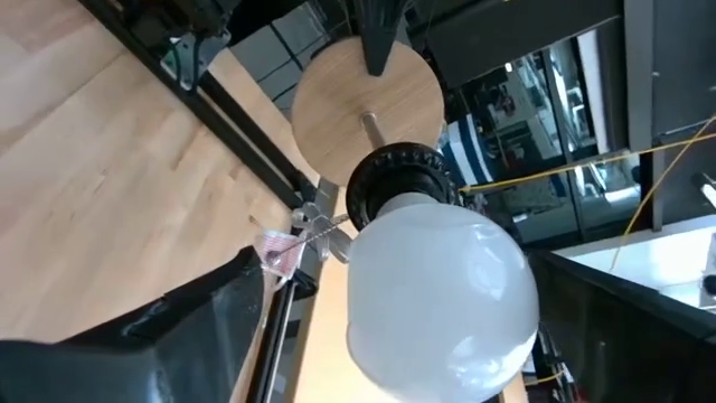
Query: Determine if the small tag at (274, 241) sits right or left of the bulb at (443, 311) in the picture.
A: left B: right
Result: A
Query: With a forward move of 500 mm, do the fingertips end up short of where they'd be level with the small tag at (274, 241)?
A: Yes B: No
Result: B
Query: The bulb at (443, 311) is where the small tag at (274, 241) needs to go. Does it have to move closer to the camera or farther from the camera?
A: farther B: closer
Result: B
